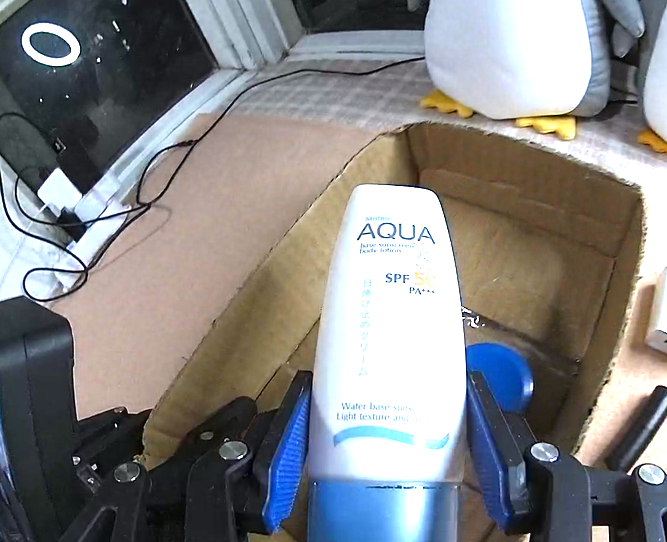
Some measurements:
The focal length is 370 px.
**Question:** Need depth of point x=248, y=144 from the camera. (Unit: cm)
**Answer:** 40.6

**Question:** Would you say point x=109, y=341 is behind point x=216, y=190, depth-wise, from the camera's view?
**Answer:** No

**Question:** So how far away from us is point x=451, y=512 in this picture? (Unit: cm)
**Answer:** 8.0

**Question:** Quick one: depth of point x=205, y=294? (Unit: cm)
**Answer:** 29.3

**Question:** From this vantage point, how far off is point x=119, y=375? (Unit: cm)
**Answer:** 28.2

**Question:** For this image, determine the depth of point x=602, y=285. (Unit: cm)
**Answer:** 17.8

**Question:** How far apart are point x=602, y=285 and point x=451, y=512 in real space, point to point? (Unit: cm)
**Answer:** 17.2

